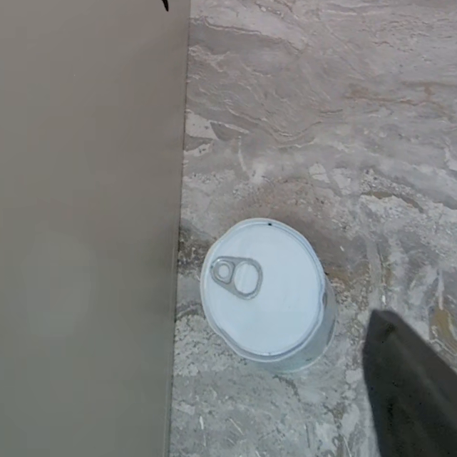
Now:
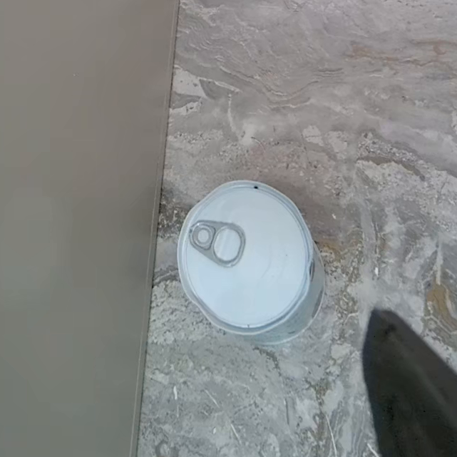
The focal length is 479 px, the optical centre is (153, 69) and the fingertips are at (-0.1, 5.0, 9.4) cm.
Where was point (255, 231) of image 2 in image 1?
[270, 265]
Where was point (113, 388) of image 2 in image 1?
[140, 419]
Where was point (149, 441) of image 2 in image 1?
out of view
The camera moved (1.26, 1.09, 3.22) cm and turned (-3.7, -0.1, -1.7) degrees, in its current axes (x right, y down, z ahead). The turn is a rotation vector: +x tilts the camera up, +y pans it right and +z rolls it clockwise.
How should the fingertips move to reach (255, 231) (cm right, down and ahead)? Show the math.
In image 1: (270, 265)
Lens distortion: small
With the camera's turn undone = (270, 265) rotated by (3.7, 0.1, 1.7) degrees = (263, 233)
Disparity in x = 263 - 255 = 8 px, too small to triangulate
Depth by eye ≈ 26.6 cm
Right of the camera ≈ 5.7 cm
Down from the camera ≈ 8.5 cm
From the fingertips = (right, down, depth) - fingertips = (5.7, 8.5, 26.6) - (-0.1, 5.0, 9.4) = (5.8, 3.5, 17.2) cm
Would closing now pinch that exact spot? no
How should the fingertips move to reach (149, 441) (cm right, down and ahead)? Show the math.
In image 1: out of view, so can't triangulate
Depth by eye ≈ 28.9 cm
Right of the camera ≈ -0.2 cm
Down from the camera ≈ 21.1 cm
From the fingertips = (right, down, depth) - fingertips = (-0.2, 21.1, 28.9) - (-0.1, 5.0, 9.4) = (-0.1, 16.1, 19.5) cm
Would closing now pinch that exact spot? no
